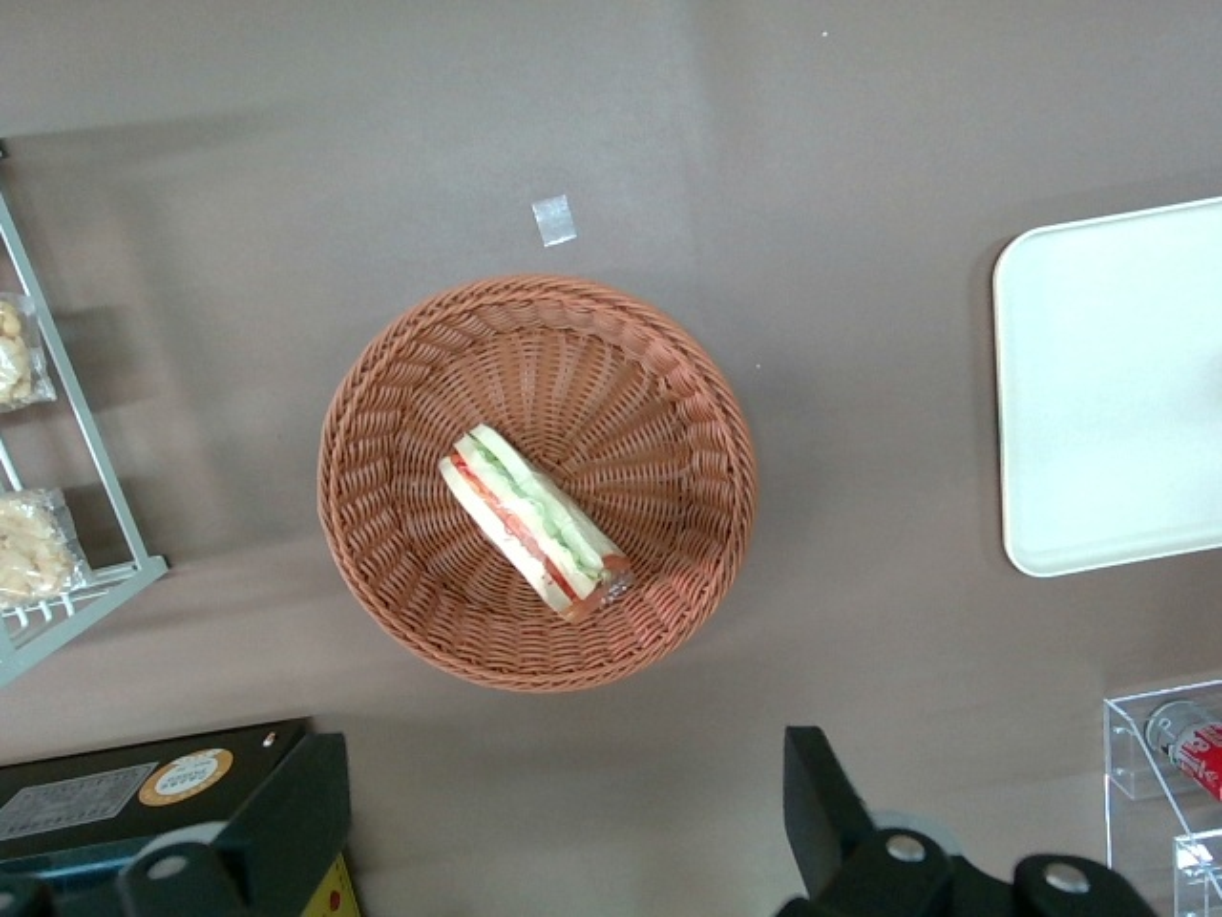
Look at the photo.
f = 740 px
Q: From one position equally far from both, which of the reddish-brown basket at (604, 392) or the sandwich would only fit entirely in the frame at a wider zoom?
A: the reddish-brown basket
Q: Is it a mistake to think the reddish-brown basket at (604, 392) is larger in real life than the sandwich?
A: no
